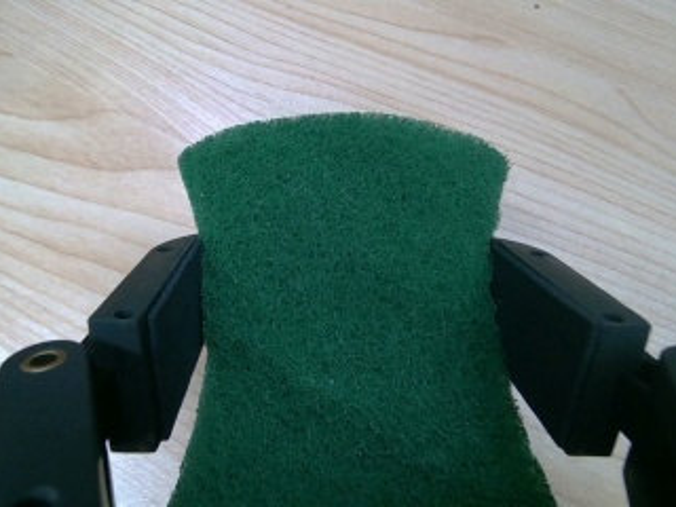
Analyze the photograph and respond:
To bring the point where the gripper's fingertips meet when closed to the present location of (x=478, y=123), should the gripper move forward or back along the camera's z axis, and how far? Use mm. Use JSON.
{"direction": "forward", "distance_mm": 52}

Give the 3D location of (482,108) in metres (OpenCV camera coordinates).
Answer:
(0.051, -0.052, 0.167)

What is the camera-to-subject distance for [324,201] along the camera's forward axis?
94mm

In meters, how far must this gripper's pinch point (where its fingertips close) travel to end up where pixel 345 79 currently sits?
0.090

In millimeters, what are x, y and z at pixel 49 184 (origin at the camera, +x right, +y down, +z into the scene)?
(-99, -23, 150)

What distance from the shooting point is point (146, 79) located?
0.543 ft

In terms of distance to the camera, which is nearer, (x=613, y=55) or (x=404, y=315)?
(x=404, y=315)

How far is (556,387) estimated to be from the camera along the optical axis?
7.7 cm

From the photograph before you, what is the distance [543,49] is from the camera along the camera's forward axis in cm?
17.7

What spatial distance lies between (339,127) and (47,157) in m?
0.115

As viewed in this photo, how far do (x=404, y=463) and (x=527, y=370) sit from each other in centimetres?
2.7

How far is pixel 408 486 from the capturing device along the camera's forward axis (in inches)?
3.04

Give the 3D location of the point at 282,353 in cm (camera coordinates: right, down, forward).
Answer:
(-1.0, 1.9, 8.4)

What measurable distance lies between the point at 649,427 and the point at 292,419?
0.175 feet

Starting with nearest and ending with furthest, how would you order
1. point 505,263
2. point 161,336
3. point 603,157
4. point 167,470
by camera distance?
point 161,336 < point 505,263 < point 167,470 < point 603,157

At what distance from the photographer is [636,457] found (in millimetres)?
68

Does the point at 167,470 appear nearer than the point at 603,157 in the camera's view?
Yes

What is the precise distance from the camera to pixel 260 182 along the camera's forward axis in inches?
3.76

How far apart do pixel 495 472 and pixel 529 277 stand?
0.111ft

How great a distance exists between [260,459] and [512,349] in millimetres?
50

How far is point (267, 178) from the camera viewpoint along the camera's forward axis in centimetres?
9.6

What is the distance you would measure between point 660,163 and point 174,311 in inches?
6.58

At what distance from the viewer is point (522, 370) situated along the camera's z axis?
86 millimetres

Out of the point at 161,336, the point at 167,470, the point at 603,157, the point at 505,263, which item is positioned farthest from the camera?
the point at 603,157

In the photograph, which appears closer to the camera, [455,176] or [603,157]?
[455,176]

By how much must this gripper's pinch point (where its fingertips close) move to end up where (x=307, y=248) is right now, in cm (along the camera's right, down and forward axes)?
(-0.7, -0.7, -2.2)

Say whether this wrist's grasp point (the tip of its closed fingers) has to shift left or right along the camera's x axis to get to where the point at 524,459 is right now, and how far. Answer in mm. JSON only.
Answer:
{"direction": "right", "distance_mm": 32}
